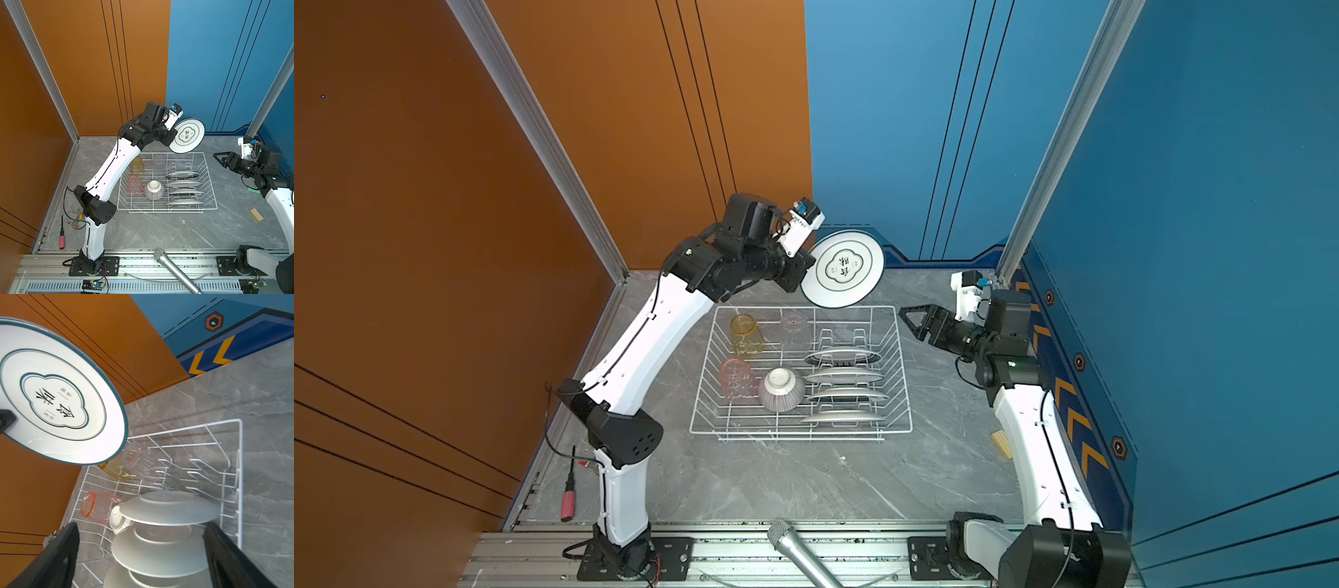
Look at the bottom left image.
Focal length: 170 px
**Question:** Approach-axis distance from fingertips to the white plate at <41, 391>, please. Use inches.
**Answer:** 4.7 in

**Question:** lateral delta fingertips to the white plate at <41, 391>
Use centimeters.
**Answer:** left: 10.9 cm

